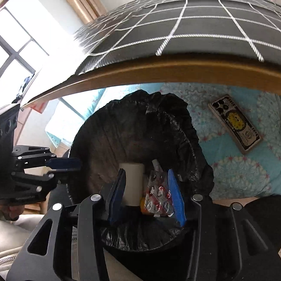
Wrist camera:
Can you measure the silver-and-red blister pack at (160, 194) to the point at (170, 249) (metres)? 0.13 m
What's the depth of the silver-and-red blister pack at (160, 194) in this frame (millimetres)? 245 mm
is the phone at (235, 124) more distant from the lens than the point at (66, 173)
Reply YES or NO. YES
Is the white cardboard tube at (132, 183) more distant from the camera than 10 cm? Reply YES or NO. YES
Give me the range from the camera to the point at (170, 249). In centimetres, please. 12 cm
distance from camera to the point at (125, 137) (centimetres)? 25 cm
